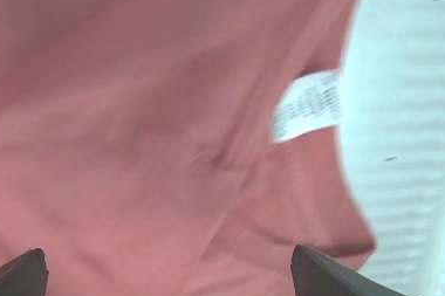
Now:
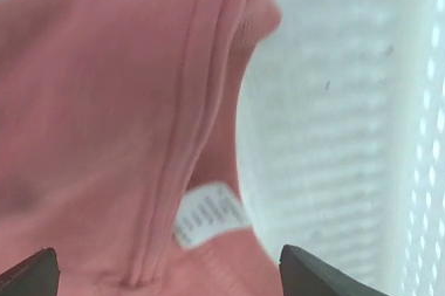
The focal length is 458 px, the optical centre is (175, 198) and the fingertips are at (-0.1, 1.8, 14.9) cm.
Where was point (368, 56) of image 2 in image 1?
out of view
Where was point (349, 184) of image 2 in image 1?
[432, 109]
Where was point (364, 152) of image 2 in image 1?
out of view
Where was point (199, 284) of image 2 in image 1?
[276, 189]
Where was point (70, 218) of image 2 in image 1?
[194, 73]
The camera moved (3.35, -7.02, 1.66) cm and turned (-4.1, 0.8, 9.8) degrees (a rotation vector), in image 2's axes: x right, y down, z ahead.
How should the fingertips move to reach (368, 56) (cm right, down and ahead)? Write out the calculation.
Same point in image 1: out of view, so can't triangulate
Depth ≈ 15.9 cm
Right of the camera = (x - centre x) * depth / focal length = (368 - 175) * 15.9 / 458 = 6.7 cm
Down from the camera = (y - centre y) * depth / focal length = (56 - 198) * 15.9 / 458 = -4.9 cm
From the fingertips = (right, down, depth) - fingertips = (6.7, -4.9, 15.9) - (-0.1, 1.8, 14.9) = (6.8, -6.7, 1.0) cm
Between the fingers? no
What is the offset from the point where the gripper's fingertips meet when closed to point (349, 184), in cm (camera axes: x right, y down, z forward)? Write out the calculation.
Same point in image 1: (432, 109)
Lens distortion: small
Without the rotation = (432, 109) rotated by (4.1, -0.8, -9.8) degrees = (407, 33)
Disparity in y = 33 - 184 = -151 px
Pixels from centre = 33 - 198 = -165 px
Depth = (focal length * move down - pixels from centre * move ahead) / disparity = (458 * (-7.02) - (-165) * 1.66) / (-151) = (-3215.16 - (-273.9)) / (-151) = -2941.26 / (-151) = 19.5 cm
Right of the camera = (x - centre x) * depth / focal length = (349 - 175) * 19.5 / 458 = 7.4 cm
Down from the camera = (y - centre y) * depth / focal length = (184 - 198) * 19.5 / 458 = -0.6 cm
From the fingertips = (right, down, depth) - fingertips = (7.4, -0.6, 19.5) - (-0.1, 1.8, 14.9) = (7.5, -2.4, 4.6) cm
Between the fingers? no
